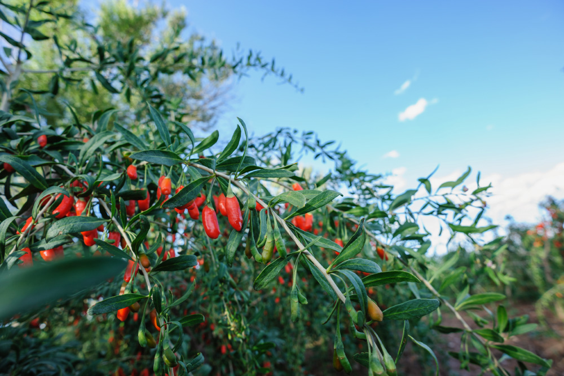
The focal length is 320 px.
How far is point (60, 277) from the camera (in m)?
0.074
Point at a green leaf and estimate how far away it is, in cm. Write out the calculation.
Position in the image: (73, 225)
Endpoints: (47, 230), (106, 220)
Size in pixels = sqrt((106 - 47)**2 + (230 - 220)**2) = 60 px
True size ~ 3.3 cm
Distance = focal length * true size / size in pixels = 320 * 3.3 / 60 = 17.6 cm
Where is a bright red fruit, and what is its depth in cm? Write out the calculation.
Position in the image: (210, 222)
Endpoints: (206, 205), (214, 238)
Size in pixels = sqrt((214 - 206)**2 + (238 - 205)**2) = 34 px
True size ~ 2.1 cm
Distance = focal length * true size / size in pixels = 320 * 2.1 / 34 = 19.8 cm
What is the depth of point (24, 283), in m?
0.071
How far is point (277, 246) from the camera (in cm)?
15.6
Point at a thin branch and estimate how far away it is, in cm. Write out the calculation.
Position in the image: (282, 224)
Endpoints: (189, 162), (344, 299)
Size in pixels = sqrt((344 - 189)**2 + (299 - 162)**2) = 207 px
True size ~ 10.2 cm
Distance = focal length * true size / size in pixels = 320 * 10.2 / 207 = 15.8 cm
